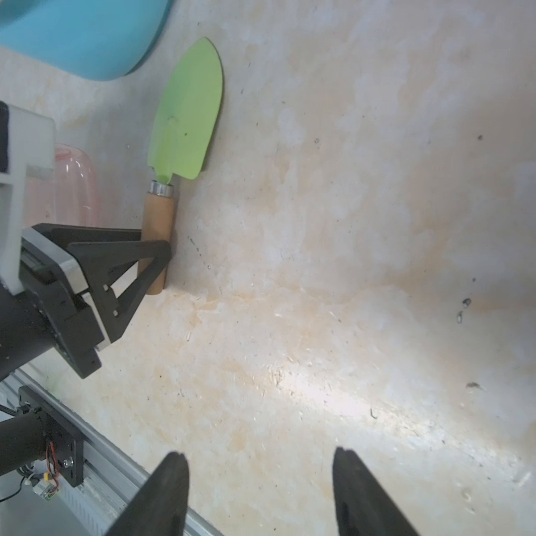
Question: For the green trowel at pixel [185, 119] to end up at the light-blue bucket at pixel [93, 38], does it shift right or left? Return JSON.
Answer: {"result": "left"}

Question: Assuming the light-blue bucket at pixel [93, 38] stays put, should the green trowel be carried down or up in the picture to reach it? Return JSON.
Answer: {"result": "up"}

